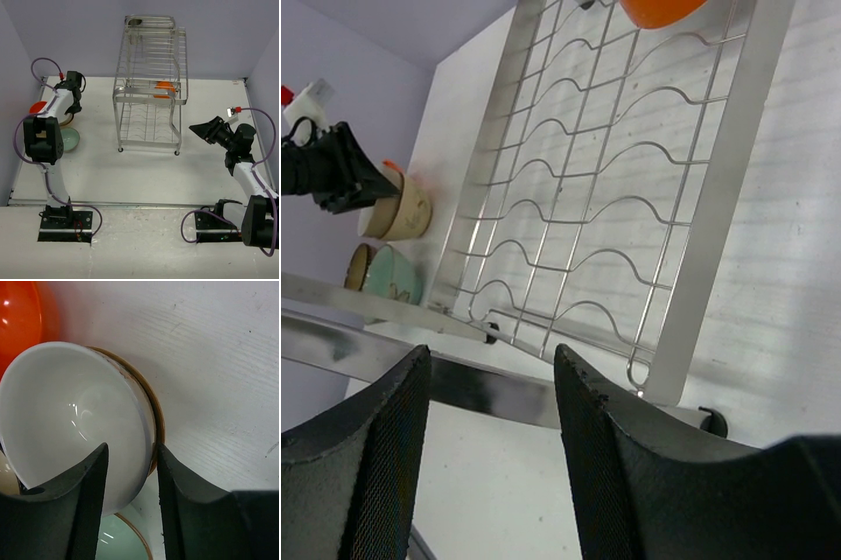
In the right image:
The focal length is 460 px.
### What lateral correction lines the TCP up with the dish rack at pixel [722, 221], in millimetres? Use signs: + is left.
-119

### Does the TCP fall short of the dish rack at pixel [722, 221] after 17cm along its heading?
No

